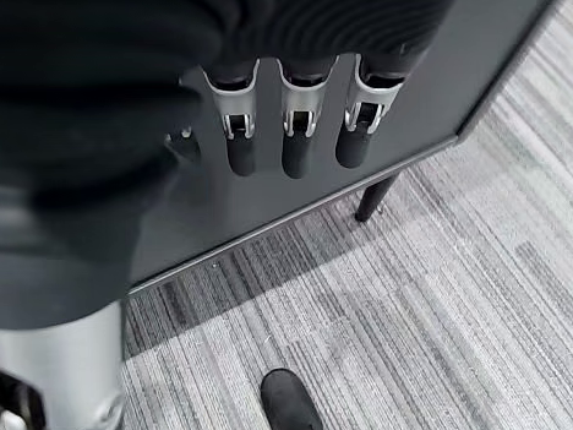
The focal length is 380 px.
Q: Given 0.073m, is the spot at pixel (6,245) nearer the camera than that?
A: yes
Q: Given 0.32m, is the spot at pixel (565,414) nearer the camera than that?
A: no
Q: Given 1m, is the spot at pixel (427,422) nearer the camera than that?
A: yes
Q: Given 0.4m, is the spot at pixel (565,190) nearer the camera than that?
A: no
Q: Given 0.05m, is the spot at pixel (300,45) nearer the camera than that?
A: no
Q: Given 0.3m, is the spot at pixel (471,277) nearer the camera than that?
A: no
